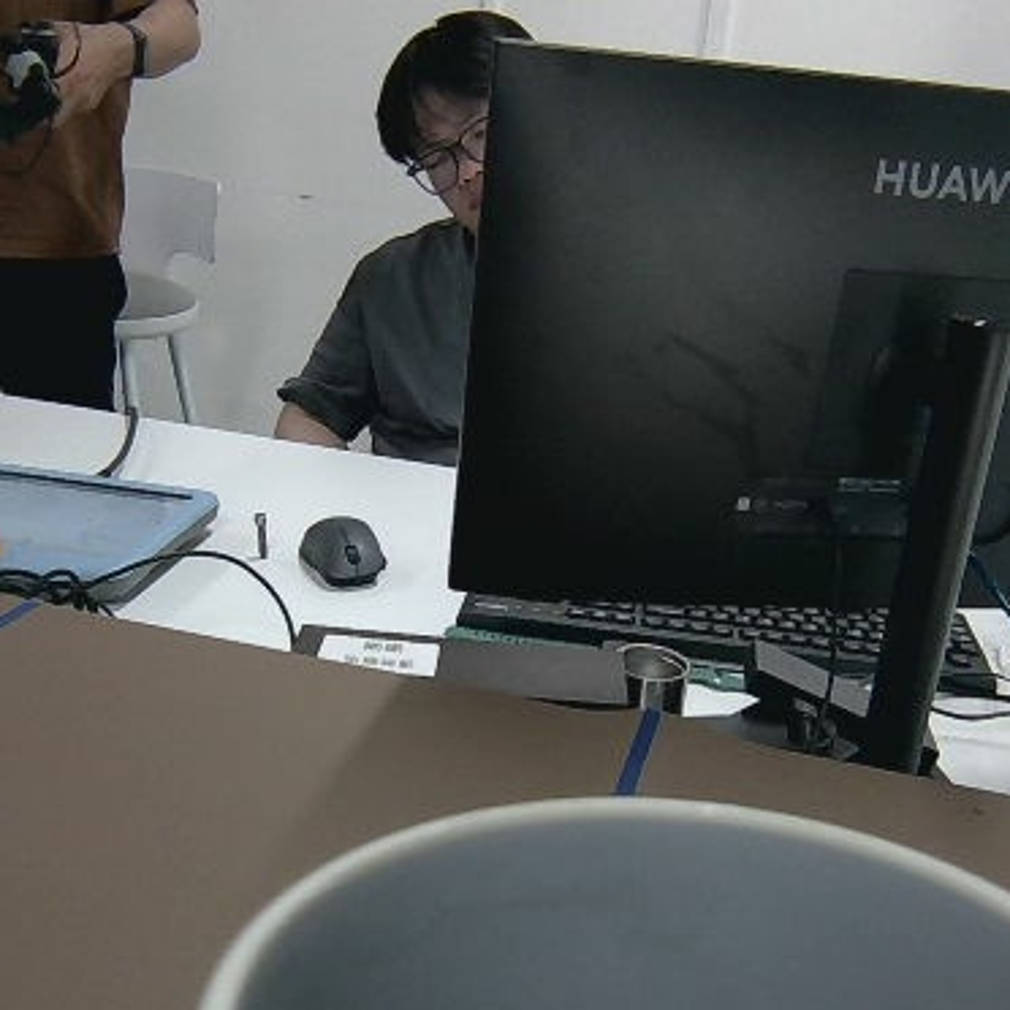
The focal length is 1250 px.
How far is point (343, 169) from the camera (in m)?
2.56
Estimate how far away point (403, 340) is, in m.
1.58
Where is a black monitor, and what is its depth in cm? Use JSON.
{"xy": [734, 256], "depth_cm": 70.1}
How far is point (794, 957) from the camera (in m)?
0.15
